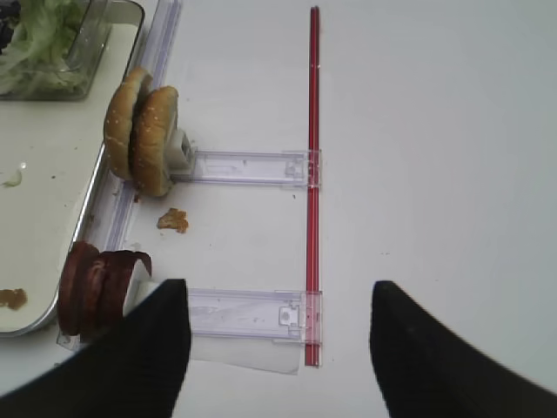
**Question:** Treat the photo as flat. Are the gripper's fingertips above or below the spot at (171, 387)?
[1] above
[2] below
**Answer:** 1

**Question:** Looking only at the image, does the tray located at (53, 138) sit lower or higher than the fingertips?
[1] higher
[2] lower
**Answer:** 1

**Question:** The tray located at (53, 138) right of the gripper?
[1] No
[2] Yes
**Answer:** 1

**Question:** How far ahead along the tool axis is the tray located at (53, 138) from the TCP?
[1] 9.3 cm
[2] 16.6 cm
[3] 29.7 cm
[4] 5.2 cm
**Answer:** 3

